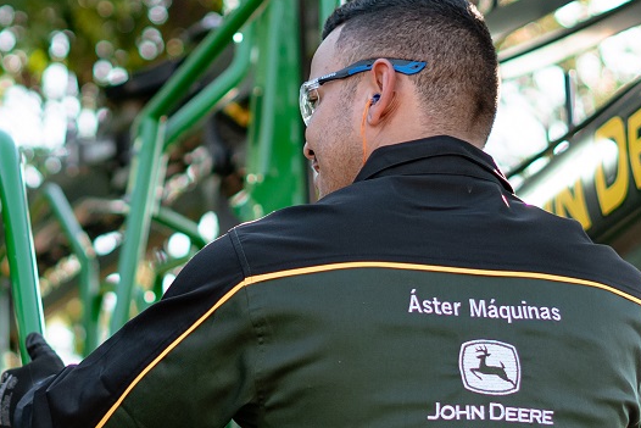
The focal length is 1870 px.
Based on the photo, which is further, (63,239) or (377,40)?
(63,239)

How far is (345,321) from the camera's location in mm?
2565

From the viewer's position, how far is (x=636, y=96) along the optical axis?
181 inches

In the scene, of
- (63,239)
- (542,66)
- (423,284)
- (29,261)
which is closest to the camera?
(423,284)

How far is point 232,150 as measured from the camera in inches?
248

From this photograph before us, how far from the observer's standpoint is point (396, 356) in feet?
8.40

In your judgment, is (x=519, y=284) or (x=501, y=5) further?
(x=501, y=5)

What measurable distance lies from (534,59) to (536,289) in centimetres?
282

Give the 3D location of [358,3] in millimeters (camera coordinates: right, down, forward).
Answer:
(60, -333, 2972)

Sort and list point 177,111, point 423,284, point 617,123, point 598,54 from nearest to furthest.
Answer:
point 423,284 < point 617,123 < point 177,111 < point 598,54

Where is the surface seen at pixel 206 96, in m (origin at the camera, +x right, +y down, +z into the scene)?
(-0.30, -0.31, 4.90)

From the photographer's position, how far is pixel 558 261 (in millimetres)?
2733

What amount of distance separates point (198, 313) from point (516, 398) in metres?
0.45

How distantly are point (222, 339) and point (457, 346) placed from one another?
32cm

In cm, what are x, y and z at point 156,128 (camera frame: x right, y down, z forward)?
(-43, -22, 487)

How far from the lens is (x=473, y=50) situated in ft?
9.55

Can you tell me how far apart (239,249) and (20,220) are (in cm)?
87

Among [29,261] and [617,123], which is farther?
[617,123]

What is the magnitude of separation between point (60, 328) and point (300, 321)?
32.5 ft

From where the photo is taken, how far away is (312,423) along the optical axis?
2.58 metres

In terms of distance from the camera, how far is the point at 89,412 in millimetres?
2637

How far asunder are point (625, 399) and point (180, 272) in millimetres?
670

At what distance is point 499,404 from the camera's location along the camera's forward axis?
2567 millimetres
